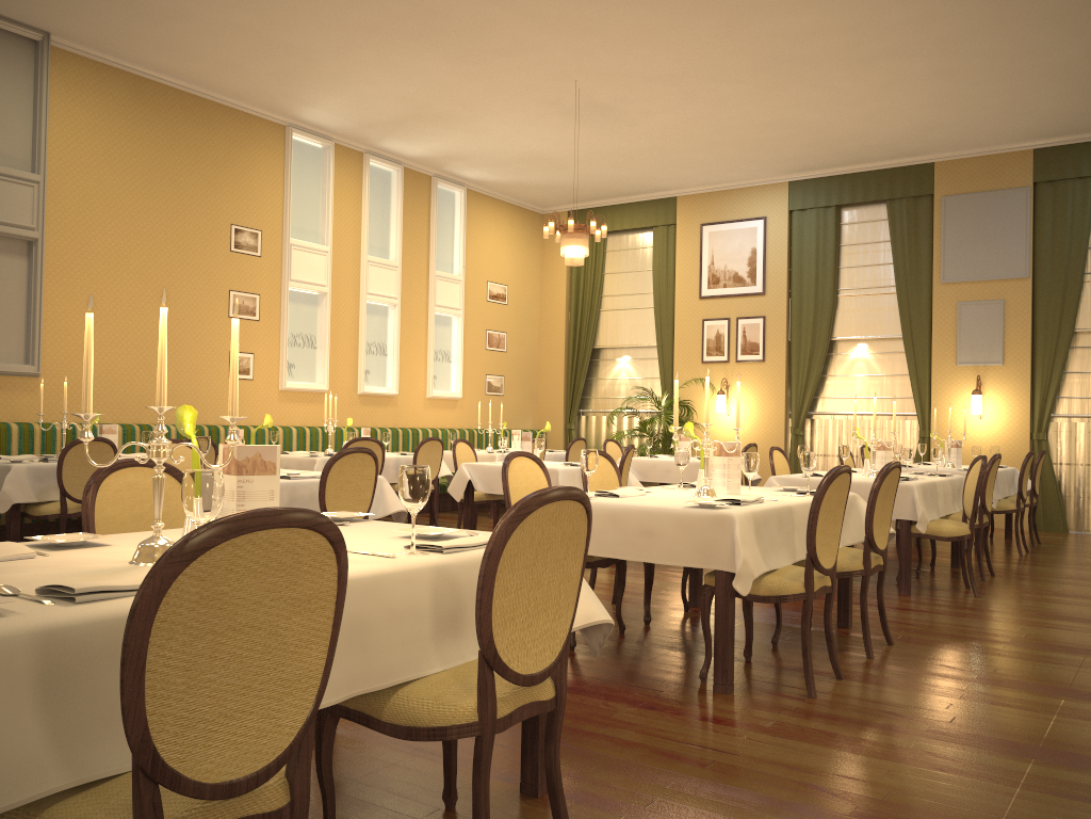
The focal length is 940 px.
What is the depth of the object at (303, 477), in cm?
552.4
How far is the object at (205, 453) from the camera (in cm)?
578.9
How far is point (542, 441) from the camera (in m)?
8.259
